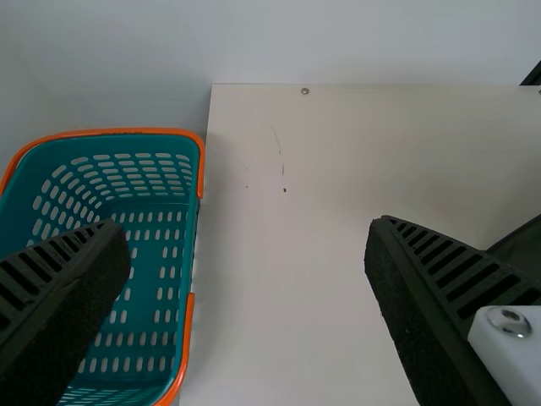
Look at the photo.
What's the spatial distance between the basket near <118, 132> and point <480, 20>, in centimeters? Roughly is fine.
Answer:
Around 59 centimeters, point to point.
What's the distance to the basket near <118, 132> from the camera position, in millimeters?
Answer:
Roughly 510 millimeters from the viewpoint.
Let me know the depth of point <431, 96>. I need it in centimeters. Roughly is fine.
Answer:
Around 60 centimeters.
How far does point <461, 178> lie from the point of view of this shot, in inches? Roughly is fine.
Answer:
Looks like 20 inches.
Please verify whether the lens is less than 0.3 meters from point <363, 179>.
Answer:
No
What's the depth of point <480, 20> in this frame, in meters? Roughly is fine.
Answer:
Looks like 0.50 meters.
